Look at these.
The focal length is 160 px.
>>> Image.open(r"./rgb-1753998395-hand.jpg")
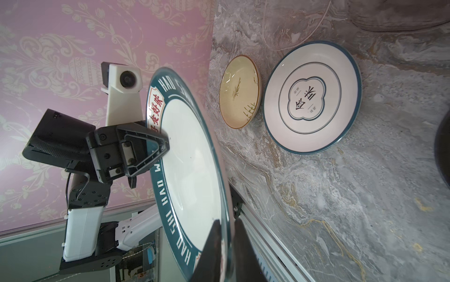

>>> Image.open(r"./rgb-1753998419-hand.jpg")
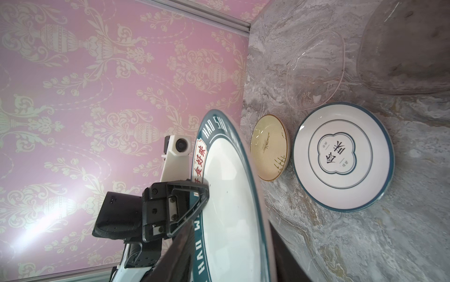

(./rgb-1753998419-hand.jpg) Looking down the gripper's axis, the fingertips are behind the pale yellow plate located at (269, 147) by 358 millimetres.
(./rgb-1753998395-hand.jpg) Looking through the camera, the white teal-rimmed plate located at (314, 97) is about 278 millimetres away.
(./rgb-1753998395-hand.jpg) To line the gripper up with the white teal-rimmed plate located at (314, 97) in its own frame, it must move 21 millimetres up.
